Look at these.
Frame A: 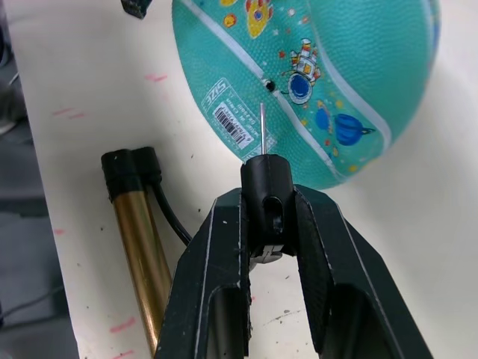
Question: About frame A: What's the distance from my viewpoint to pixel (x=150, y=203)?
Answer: About 25 cm.

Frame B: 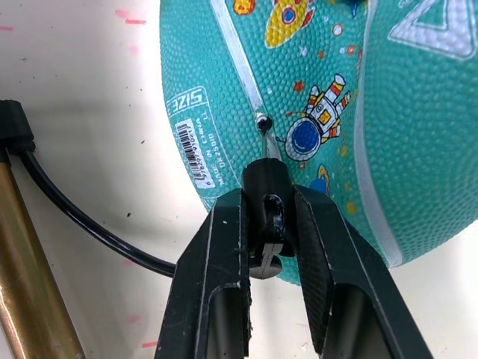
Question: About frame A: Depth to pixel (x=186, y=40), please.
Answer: About 20 cm.

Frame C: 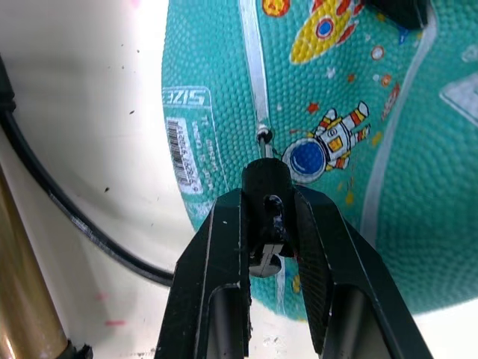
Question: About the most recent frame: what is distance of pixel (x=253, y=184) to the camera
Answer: About 9 cm.

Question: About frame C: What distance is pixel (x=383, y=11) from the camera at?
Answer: About 9 cm.

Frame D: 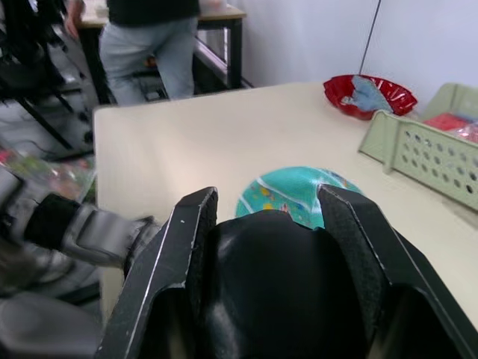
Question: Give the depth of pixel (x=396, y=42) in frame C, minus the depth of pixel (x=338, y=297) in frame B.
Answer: 3 cm.

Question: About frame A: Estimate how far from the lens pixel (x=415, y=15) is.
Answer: About 13 cm.

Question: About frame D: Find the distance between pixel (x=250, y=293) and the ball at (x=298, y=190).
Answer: About 26 cm.

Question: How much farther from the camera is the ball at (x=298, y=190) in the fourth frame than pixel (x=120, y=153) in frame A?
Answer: 7 cm.

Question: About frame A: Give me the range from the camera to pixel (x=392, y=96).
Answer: About 14 cm.

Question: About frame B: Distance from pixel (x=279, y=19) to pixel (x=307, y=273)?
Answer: About 9 cm.

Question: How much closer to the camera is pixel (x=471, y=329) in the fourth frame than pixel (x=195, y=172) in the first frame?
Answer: 21 cm.

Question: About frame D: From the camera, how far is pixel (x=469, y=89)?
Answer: About 60 cm.

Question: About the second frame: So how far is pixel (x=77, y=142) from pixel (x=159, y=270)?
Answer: About 10 cm.

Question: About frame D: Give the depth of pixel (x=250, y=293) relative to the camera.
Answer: About 7 cm.

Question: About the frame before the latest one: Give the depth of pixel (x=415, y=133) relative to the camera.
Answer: About 8 cm.

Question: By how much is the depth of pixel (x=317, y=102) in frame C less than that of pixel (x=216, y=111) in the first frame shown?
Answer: 10 cm.

